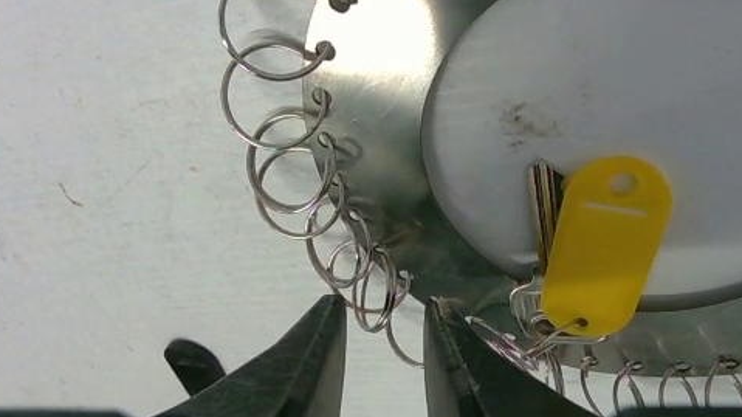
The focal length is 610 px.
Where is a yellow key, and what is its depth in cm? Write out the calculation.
Location: (611, 225)
Opposite edges: (555, 234), (655, 258)
Size in pixels = sqrt((655 - 555)^2 + (258 - 234)^2) = 103 px
Real size: about 2.2 cm
Distance from the camera = focal length * real size / size in pixels = 610 * 2.2 / 103 = 13.0 cm
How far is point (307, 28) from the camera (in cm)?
12.7
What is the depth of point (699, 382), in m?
0.163
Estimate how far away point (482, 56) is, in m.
0.119
